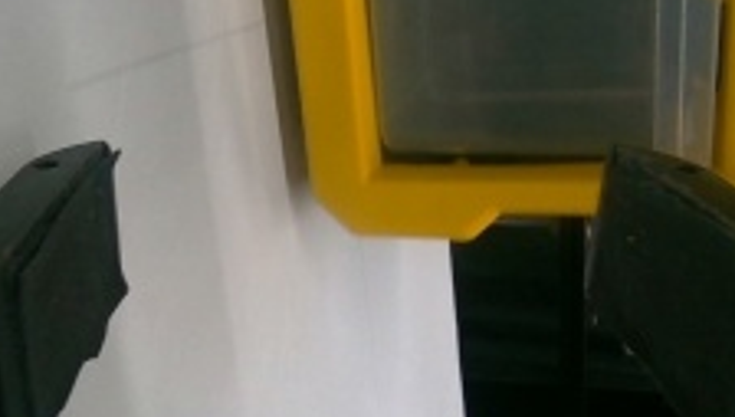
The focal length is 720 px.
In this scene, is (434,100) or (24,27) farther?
(434,100)

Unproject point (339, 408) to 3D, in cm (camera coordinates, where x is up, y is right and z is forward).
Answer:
(-6.9, -1.0, 25.1)

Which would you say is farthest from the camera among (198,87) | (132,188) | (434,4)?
(434,4)

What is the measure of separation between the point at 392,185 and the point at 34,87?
0.099 m

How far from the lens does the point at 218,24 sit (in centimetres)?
16.2

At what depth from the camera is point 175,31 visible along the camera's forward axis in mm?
146

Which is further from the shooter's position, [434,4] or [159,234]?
[434,4]

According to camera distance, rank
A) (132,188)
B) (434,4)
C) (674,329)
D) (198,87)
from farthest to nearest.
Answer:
(434,4), (198,87), (132,188), (674,329)

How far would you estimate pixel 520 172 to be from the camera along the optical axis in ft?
0.598

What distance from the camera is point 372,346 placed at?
0.285 meters

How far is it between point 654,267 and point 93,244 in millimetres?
68

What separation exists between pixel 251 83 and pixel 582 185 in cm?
8.5

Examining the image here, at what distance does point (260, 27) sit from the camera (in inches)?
7.18

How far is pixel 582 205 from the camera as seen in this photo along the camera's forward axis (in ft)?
0.586

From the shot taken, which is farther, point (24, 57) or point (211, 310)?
point (211, 310)

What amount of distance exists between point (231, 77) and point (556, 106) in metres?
0.079

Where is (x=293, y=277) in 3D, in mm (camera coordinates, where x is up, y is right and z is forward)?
(-20, -22, 208)

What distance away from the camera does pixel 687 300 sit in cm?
8.6

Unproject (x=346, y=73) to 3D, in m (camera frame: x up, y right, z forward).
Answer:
(0.034, -0.006, 0.179)

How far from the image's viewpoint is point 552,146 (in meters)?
0.180

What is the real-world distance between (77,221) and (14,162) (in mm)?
36

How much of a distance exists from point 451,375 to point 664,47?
30.2 cm

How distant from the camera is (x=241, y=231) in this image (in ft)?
0.580
